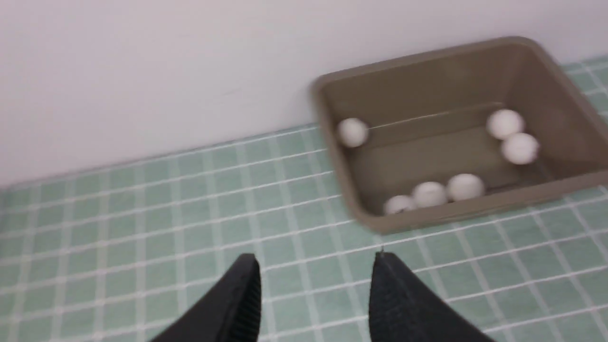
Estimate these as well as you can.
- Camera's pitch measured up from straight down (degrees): 32°
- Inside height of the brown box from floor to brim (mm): 89mm
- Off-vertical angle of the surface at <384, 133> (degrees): 89°
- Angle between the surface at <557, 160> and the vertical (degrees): 11°
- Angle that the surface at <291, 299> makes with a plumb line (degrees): 90°
